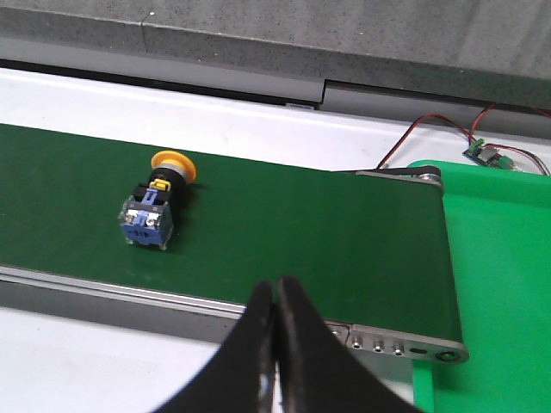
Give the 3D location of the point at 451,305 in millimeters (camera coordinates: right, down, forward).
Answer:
(128, 78, 306)

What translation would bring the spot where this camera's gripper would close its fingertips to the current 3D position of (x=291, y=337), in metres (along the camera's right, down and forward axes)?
(0.001, -0.004, -0.033)

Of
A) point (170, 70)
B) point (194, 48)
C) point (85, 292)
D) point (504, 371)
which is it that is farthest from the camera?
point (170, 70)

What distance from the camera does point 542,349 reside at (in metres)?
0.356

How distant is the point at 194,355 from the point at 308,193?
0.165 meters

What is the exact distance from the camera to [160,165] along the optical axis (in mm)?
340

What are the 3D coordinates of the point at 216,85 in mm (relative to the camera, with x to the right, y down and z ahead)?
(-76, -151, 578)

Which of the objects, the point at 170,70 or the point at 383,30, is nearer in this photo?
the point at 383,30

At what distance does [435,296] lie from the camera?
31.1 cm

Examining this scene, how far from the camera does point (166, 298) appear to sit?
0.304 m

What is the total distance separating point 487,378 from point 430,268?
102 millimetres

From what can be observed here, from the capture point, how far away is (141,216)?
30.3 cm

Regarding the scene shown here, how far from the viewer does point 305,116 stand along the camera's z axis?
56.1 centimetres

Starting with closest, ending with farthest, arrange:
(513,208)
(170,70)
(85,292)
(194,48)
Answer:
(85,292)
(513,208)
(194,48)
(170,70)

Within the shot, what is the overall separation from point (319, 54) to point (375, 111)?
4.65 inches

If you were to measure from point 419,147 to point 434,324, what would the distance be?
0.287 metres

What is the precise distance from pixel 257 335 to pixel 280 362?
0.016 m

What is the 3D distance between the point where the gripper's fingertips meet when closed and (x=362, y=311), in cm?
19.9

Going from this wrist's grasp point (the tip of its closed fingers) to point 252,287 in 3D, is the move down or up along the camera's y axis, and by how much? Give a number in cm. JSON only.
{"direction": "down", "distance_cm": 3.5}

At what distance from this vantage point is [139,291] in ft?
0.999

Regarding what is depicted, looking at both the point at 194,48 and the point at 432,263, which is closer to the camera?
the point at 432,263

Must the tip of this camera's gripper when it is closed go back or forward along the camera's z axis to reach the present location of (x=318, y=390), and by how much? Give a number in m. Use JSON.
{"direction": "back", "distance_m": 0.052}

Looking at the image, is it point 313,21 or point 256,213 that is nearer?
point 256,213

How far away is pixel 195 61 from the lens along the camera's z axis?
1.770 ft

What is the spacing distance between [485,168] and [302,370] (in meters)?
0.455

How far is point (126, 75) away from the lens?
0.587 meters

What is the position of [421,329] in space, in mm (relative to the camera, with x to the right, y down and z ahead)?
(102, 91, 293)
